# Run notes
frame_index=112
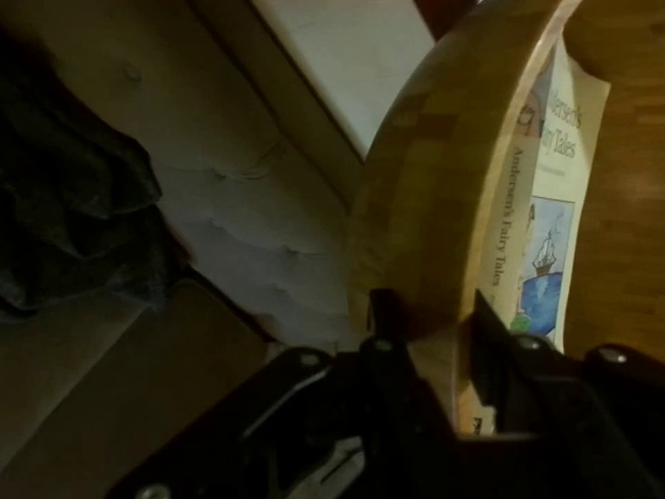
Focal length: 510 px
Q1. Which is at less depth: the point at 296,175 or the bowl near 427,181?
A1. The bowl near 427,181.

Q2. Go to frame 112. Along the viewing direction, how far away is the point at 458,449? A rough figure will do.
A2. 8 cm.

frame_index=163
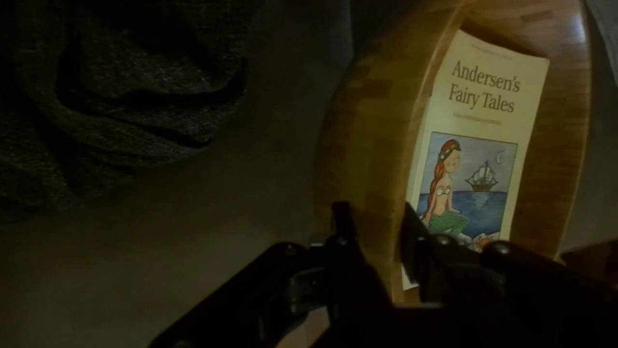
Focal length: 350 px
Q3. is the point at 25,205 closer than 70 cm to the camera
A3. Yes.

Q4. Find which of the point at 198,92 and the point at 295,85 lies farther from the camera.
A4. The point at 295,85.

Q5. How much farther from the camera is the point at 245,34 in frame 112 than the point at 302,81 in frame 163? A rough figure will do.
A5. 24 cm.

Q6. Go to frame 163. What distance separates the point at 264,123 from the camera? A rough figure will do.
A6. 38 cm.

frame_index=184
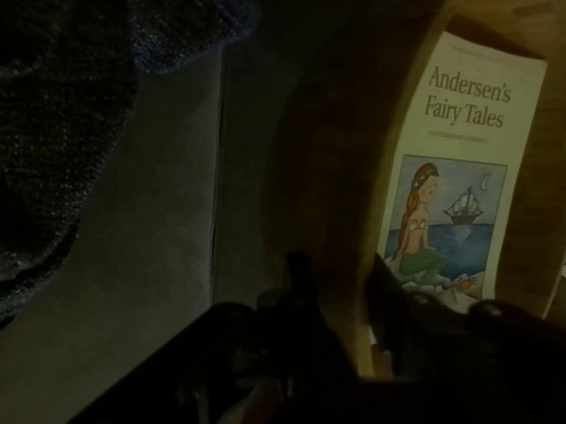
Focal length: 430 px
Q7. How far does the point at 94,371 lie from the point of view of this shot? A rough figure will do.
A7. 37 cm.

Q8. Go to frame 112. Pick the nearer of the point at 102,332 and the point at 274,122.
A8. The point at 274,122.

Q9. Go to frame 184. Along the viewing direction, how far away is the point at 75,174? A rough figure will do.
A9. 21 cm.

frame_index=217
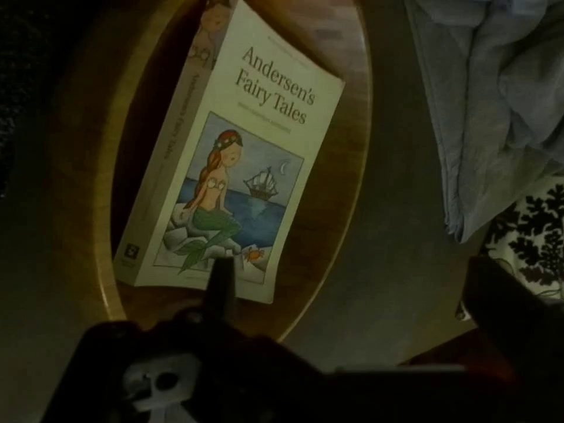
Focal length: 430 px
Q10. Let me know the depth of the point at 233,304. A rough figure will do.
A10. 13 cm.

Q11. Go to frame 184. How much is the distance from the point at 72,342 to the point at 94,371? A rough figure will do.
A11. 5 cm.

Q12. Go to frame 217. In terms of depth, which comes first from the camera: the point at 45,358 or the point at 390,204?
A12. The point at 45,358.

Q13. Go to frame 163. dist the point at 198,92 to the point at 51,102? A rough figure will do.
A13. 9 cm.

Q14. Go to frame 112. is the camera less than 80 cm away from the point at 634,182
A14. Yes.

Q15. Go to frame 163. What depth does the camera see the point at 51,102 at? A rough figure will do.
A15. 22 cm.

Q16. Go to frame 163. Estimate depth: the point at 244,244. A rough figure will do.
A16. 41 cm.

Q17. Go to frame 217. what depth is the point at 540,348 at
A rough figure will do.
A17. 9 cm.

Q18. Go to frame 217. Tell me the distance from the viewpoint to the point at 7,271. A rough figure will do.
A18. 26 cm.

